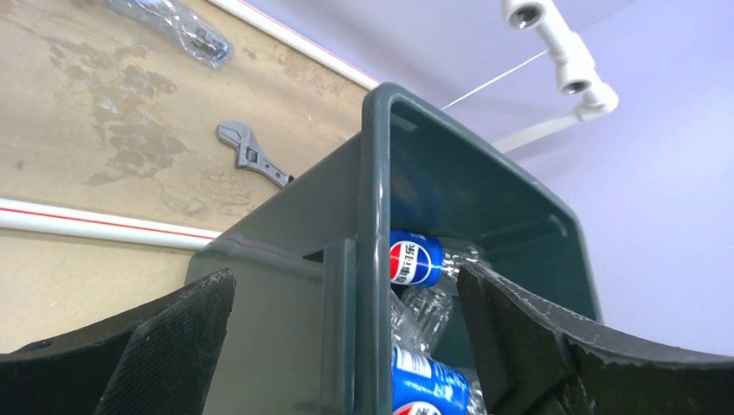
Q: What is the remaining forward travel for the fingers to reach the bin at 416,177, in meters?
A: 0.14
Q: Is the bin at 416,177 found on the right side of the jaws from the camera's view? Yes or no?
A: Yes
